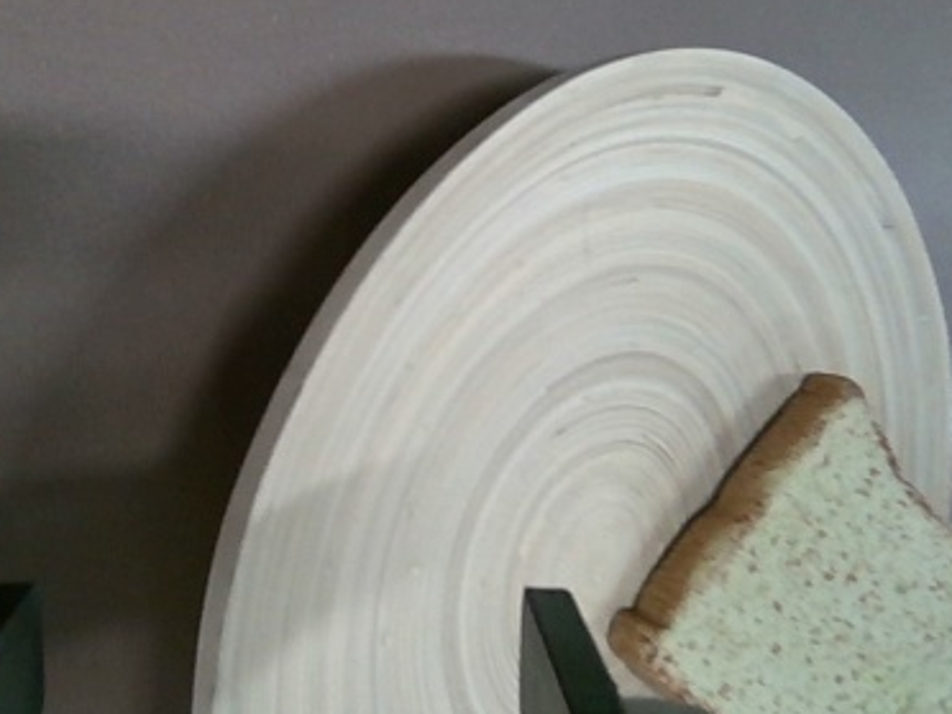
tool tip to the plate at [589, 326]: 148mm
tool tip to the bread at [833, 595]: 235mm
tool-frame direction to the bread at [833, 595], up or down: down
